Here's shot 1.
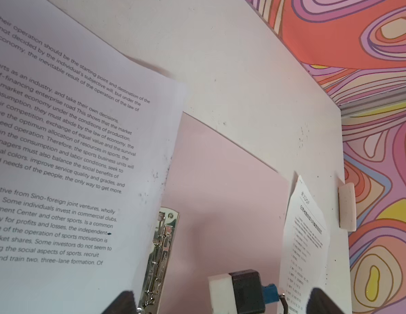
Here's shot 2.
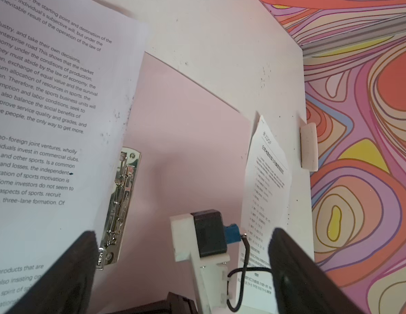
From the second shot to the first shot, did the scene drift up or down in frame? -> down
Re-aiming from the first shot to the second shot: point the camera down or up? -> down
